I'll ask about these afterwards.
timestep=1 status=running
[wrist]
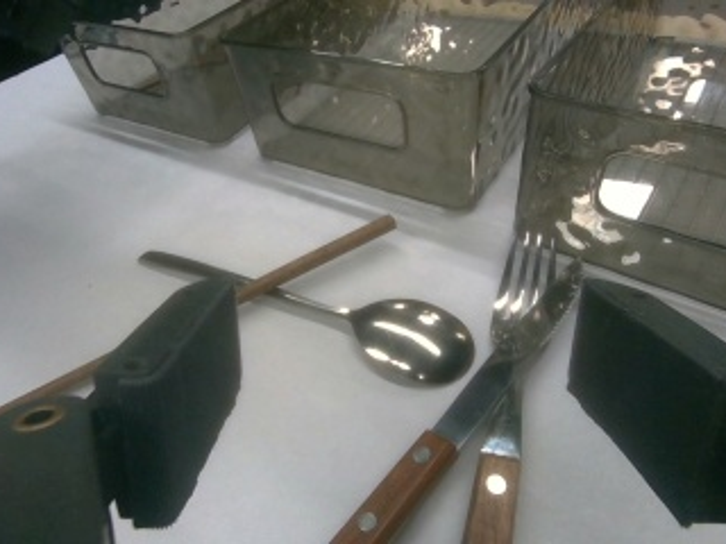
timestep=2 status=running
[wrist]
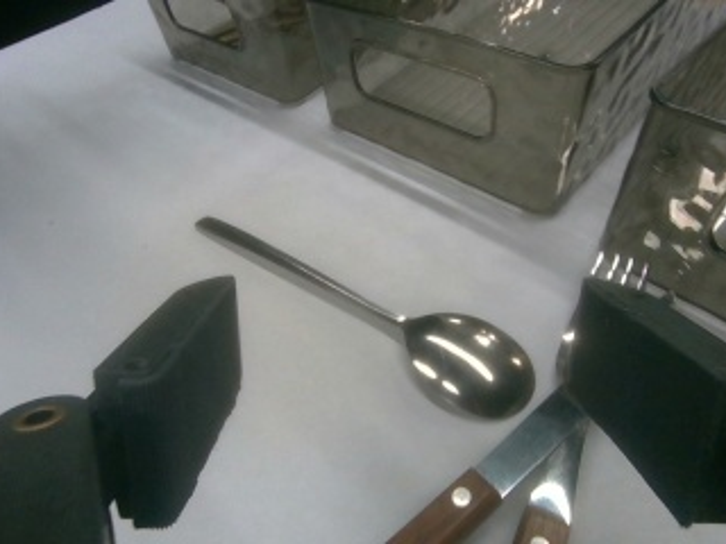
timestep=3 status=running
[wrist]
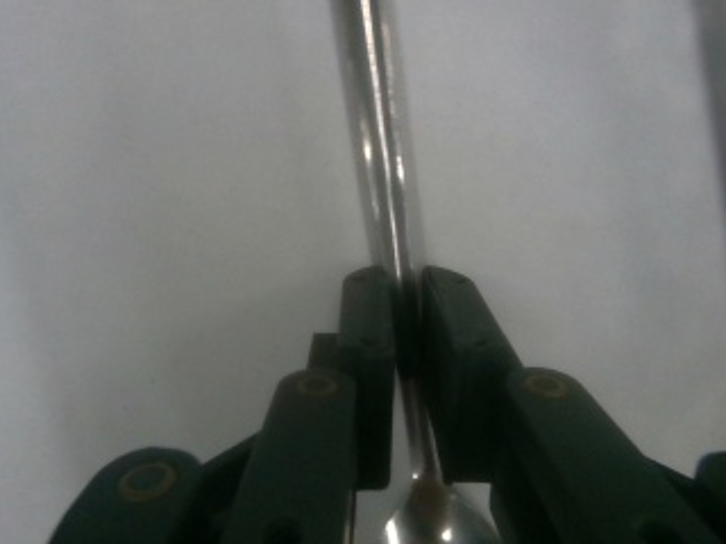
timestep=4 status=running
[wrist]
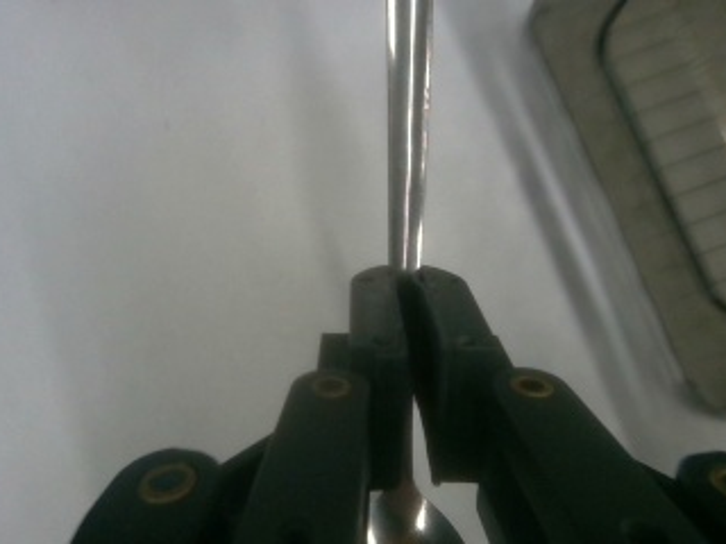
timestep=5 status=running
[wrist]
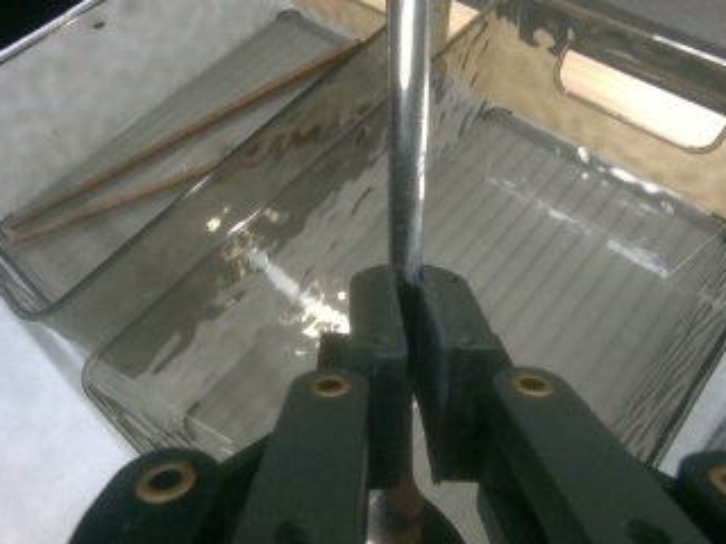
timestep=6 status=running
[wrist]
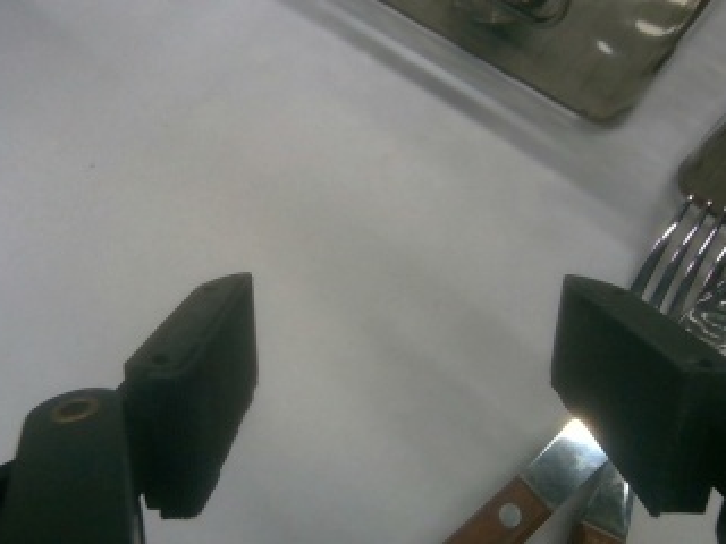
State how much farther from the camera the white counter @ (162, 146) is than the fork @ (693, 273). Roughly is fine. 4 centimetres
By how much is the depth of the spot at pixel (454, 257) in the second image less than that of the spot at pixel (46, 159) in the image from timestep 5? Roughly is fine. 7 centimetres
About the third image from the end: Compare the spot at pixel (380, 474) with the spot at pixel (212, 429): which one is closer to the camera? the spot at pixel (380, 474)
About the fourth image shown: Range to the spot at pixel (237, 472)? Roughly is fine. 6 centimetres
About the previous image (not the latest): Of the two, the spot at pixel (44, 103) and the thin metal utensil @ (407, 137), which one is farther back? the spot at pixel (44, 103)
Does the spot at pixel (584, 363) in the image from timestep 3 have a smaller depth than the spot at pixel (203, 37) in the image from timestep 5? yep
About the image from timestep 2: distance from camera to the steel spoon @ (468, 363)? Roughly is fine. 19 centimetres
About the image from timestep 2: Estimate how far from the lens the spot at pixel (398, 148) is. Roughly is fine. 27 centimetres
